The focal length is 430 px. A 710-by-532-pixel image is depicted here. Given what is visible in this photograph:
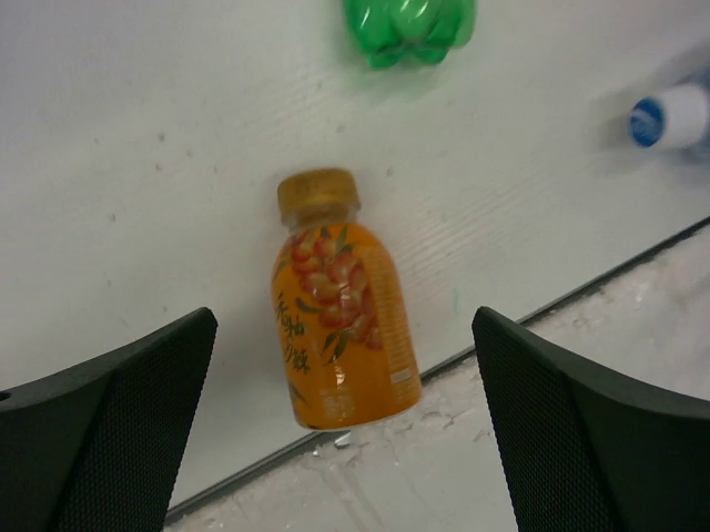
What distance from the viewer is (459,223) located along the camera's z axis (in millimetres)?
253

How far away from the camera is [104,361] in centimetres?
10.1

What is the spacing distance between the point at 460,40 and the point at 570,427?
0.185 m

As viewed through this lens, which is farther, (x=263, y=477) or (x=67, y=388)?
(x=263, y=477)

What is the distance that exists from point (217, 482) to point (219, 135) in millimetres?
205

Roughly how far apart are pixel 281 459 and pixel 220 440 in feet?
0.126

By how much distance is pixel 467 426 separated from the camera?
0.889ft

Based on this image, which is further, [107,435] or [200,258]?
[200,258]

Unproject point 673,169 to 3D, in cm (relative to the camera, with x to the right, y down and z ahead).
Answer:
(19.0, -6.1, 26.1)

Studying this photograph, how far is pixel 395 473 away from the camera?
27.1 cm

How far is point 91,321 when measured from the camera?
0.241 m

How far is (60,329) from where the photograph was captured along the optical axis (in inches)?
9.45

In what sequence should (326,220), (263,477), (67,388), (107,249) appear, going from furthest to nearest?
(263,477) > (107,249) > (326,220) > (67,388)

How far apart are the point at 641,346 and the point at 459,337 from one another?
12.1 cm

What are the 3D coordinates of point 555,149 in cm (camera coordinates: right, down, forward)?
(11.3, -7.1, 25.3)

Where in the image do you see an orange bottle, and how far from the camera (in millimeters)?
(338, 334), 188 millimeters

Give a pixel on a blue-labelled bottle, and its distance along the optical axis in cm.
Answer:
(671, 116), 22.8 cm

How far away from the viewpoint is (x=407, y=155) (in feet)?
0.805

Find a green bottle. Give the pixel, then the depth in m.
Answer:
[409, 24], 0.187 m

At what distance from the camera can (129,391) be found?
0.099 metres
